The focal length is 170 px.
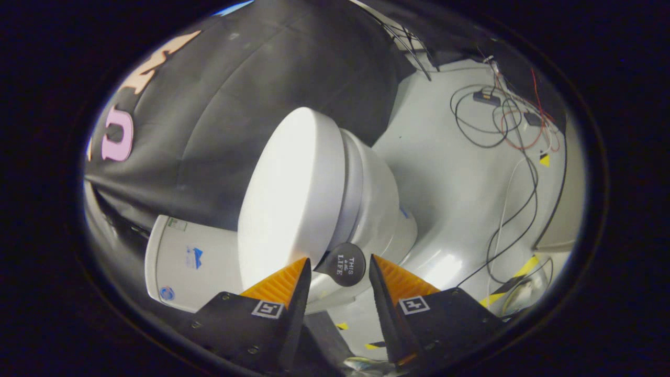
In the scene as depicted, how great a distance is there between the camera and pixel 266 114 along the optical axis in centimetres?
49.8

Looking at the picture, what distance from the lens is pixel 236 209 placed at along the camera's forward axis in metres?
0.726

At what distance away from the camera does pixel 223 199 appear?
657mm

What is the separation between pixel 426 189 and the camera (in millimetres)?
537

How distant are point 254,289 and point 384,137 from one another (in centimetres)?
85.3

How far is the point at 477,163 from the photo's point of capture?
412 millimetres

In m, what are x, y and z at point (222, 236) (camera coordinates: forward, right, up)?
(0.422, -0.357, -0.143)

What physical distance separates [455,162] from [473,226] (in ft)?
0.834

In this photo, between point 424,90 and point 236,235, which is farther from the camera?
point 424,90

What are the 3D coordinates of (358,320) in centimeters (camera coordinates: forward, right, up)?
(45.2, 6.6, -51.4)

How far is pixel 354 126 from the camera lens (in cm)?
68.4

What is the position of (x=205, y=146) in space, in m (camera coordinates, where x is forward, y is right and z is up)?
(0.467, -0.495, 0.208)

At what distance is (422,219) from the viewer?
50.1 cm

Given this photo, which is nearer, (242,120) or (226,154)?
(242,120)

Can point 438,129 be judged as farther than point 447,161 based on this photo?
Yes

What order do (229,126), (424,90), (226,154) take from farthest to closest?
(424,90) → (226,154) → (229,126)

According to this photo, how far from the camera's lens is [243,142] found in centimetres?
53.2

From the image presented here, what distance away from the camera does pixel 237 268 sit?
0.370 m

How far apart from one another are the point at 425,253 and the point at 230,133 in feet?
2.579

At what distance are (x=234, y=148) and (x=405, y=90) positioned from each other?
0.965 meters

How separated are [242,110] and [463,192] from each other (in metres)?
0.775

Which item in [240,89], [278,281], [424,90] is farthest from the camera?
[424,90]

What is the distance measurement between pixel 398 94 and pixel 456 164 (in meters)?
0.664
